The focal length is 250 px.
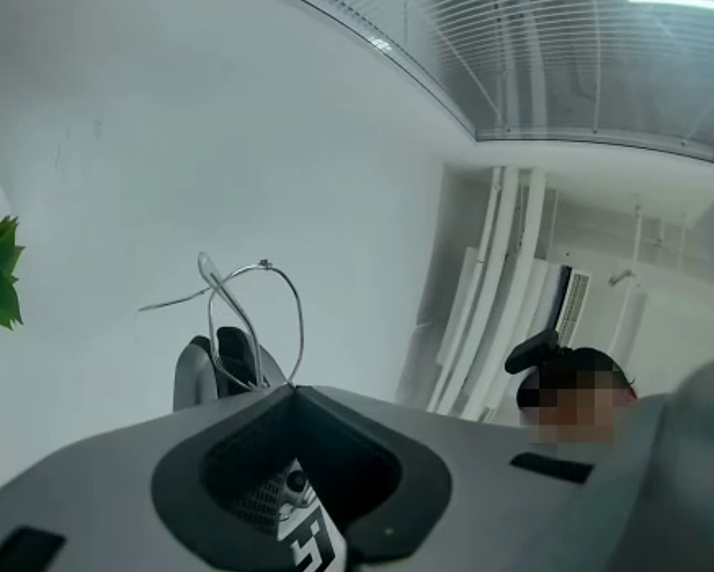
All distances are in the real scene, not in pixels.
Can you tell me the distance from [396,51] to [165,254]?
0.805 metres

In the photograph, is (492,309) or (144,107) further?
(492,309)

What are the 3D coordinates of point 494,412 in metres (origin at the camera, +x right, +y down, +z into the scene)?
(0.847, 0.762, 1.386)

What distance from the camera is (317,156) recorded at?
70.7 centimetres

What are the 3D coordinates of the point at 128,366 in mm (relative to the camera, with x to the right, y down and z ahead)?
(-558, 223, 446)

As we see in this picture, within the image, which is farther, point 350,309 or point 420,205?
point 420,205

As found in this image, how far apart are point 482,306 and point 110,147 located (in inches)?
65.69

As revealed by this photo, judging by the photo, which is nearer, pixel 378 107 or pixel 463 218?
pixel 378 107

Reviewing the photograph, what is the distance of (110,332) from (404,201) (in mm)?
1181

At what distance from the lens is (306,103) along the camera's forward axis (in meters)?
0.616

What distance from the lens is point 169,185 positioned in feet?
1.400

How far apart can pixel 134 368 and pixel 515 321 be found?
5.367 feet

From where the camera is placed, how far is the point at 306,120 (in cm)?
63.6

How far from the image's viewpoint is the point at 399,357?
149.4 centimetres

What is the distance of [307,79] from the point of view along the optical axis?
1.796 feet

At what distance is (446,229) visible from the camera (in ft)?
5.024

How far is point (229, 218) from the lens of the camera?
22.02 inches

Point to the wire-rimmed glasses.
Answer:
(257,314)
